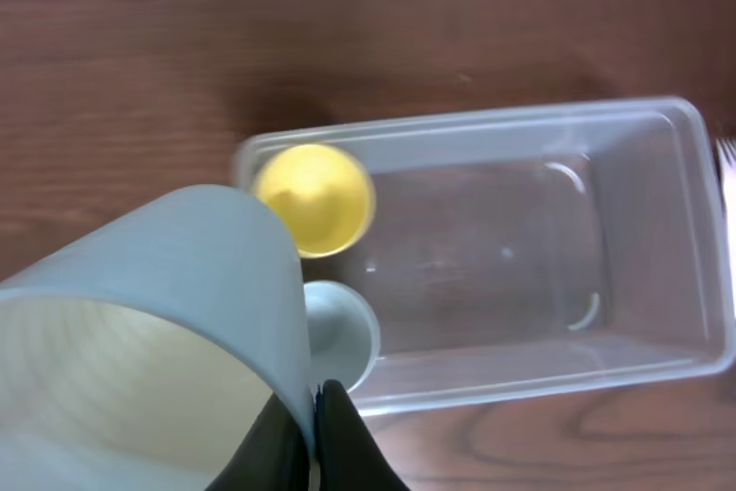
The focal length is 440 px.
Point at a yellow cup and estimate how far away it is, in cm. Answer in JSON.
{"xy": [314, 183], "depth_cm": 30.1}
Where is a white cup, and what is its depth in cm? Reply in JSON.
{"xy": [89, 381], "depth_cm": 12.4}
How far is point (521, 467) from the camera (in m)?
0.375
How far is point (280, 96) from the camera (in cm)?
38.5
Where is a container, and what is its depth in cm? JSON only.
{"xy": [537, 266], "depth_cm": 38.3}
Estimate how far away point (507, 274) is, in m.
0.381
